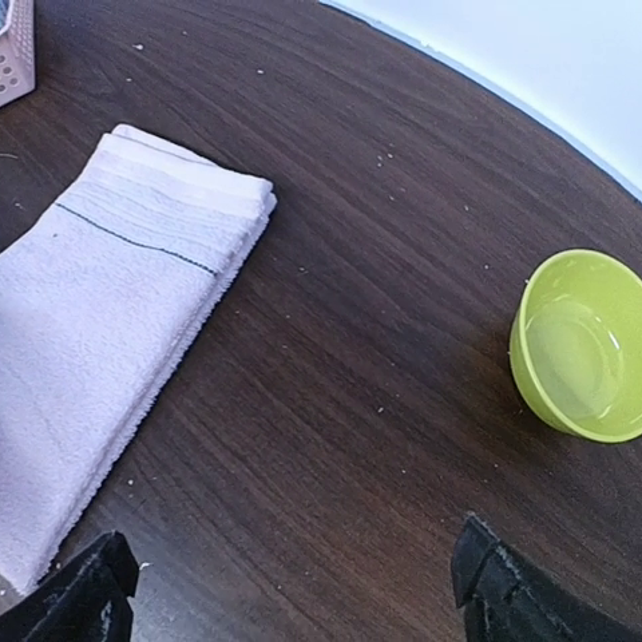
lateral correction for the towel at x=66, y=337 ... Left.
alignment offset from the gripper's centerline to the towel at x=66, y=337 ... Left 0.141 m; down 0.028 m.
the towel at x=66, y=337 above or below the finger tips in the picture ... Above.
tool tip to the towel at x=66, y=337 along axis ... 0.170 m.
